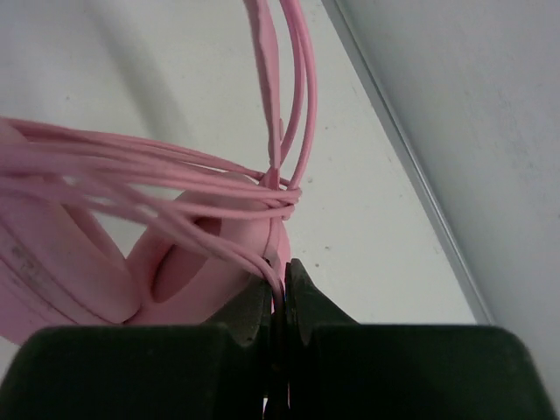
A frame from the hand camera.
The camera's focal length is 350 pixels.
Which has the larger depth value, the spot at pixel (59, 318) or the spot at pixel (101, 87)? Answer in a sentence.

Between the spot at pixel (59, 318) and the spot at pixel (101, 87), the more distant from the lens is the spot at pixel (101, 87).

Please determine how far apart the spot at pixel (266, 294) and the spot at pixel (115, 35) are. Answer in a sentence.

The segment joining the spot at pixel (266, 294) and the spot at pixel (115, 35) has a length of 383 mm.

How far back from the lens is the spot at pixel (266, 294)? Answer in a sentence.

Measured from the camera, the spot at pixel (266, 294) is 100 mm away.

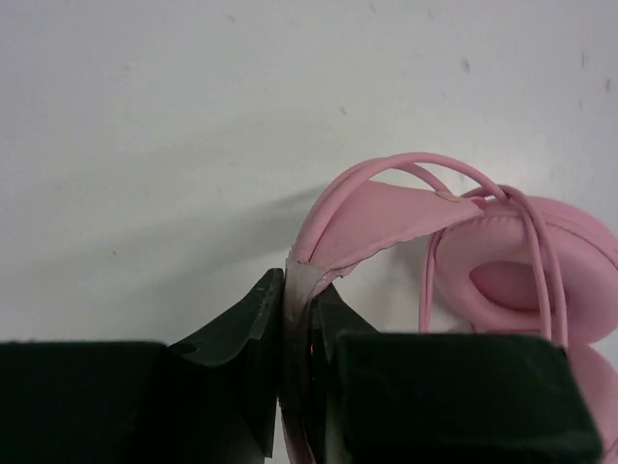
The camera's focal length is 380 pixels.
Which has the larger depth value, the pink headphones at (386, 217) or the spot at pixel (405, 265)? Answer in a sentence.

Between the pink headphones at (386, 217) and the spot at pixel (405, 265), the more distant from the lens is the spot at pixel (405, 265).

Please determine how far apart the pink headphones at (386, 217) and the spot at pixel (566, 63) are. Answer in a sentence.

The segment joining the pink headphones at (386, 217) and the spot at pixel (566, 63) has a length of 245 mm.

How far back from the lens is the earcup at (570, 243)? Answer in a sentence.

Measured from the camera, the earcup at (570, 243) is 187 mm away.

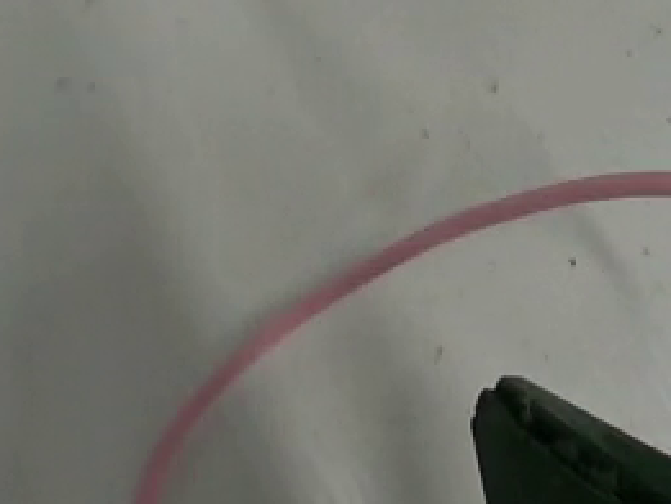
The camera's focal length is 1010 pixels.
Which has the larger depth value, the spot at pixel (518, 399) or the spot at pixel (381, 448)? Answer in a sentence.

Between the spot at pixel (518, 399) and the spot at pixel (381, 448), the more distant from the lens is the spot at pixel (381, 448).

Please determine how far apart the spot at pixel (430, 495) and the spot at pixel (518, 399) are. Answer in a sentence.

The segment joining the spot at pixel (430, 495) and the spot at pixel (518, 399) has a length of 66 mm.

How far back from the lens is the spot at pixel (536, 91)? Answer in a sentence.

Measured from the camera, the spot at pixel (536, 91) is 215 mm away.

